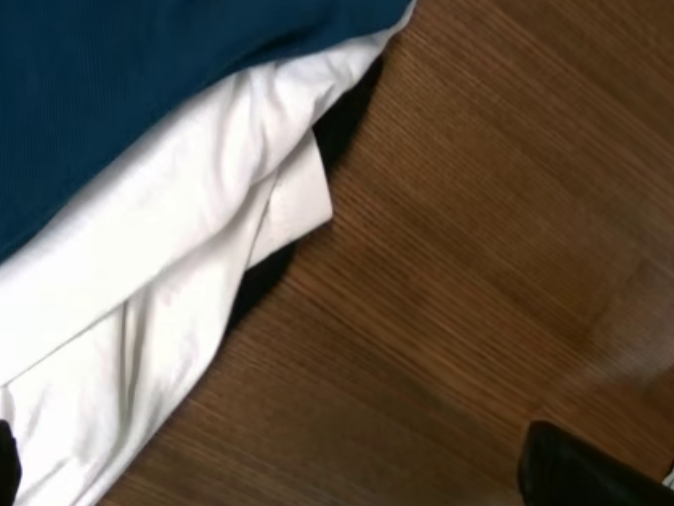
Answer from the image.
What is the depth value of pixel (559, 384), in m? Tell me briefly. Pixel (559, 384) has a depth from the camera of 0.237 m.
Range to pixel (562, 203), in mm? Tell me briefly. In this image, the depth of pixel (562, 203) is roughly 230 mm.
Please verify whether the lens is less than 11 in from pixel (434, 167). Yes
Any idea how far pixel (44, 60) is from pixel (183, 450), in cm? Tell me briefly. In the real scene, pixel (44, 60) and pixel (183, 450) are separated by 14.2 cm, point to point.
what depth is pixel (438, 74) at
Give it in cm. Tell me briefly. The depth of pixel (438, 74) is 20.9 cm.
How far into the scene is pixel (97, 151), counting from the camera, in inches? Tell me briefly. The z-distance from the camera to pixel (97, 151) is 5.6 in.
